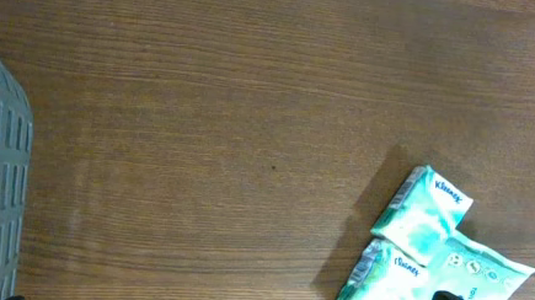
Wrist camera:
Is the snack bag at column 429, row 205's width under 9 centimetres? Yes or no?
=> yes
